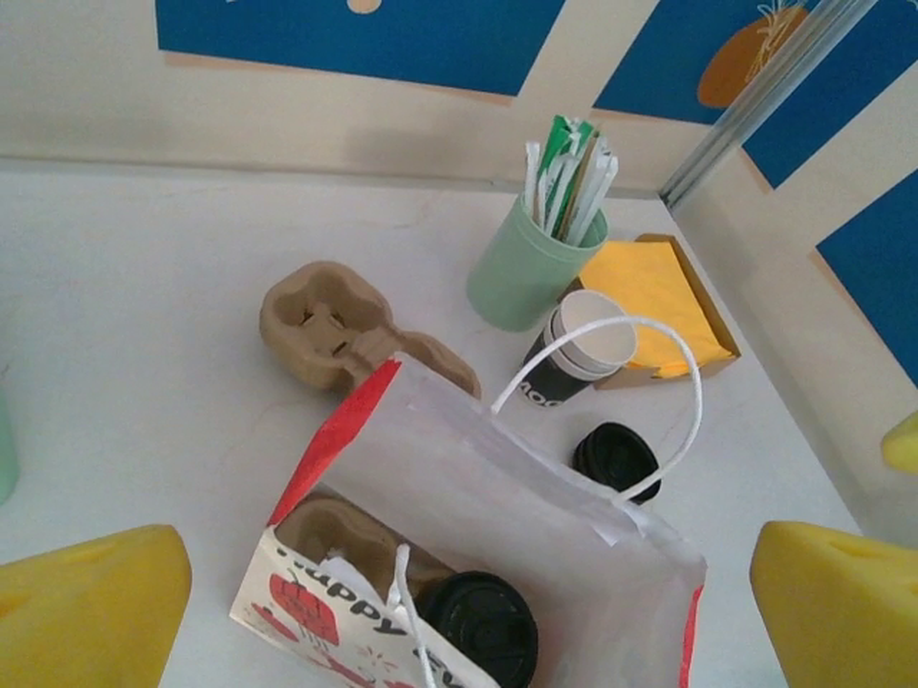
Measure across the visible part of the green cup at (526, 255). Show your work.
True size ≈ 9.6 cm
Edge pixels: (495, 235), (569, 282)
Size in the image = √((569 - 495)² + (282 - 235)²) = 88 px
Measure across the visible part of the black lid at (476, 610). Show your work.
True size ≈ 8.1 cm
Edge pixels: (444, 582), (535, 662)
Size in the image = √((535 - 444)² + (662 - 582)²) = 121 px
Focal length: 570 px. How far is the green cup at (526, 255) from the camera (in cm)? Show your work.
Depth = focal length · true size / size in the image = 570 · 9.6 / 88 = 62.2 cm
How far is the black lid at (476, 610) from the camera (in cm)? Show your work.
Depth = focal length · true size / size in the image = 570 · 8.1 / 121 = 38.2 cm
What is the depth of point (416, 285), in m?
0.675
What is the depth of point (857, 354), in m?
0.779
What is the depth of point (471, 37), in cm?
64.2
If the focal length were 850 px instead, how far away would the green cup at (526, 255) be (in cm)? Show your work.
Depth = focal length · true size / size in the image = 850 · 9.6 / 88 = 92.7 cm
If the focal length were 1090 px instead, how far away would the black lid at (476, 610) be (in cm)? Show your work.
Depth = focal length · true size / size in the image = 1090 · 8.1 / 121 = 73.0 cm
